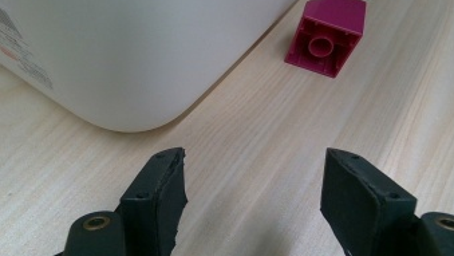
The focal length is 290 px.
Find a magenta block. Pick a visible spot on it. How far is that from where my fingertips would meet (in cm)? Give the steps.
Where the fingertips would meet: at (254, 176), depth ≈ 11.4 cm
Magenta block: at (327, 36), depth ≈ 15.0 cm
Forward = object depth - fingertip depth = 15.0 - 11.4 = 3.6 cm
Right of the fingertips ≈ 4.1 cm
Down from the fingertips ≈ -6.9 cm
Straight-line distance = √(forward² + right² + down²) = √(3.6² + 4.1² + (-6.9)²) = 8.8 cm
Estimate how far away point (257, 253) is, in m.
0.119
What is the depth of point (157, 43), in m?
0.089
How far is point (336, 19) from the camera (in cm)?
14.6
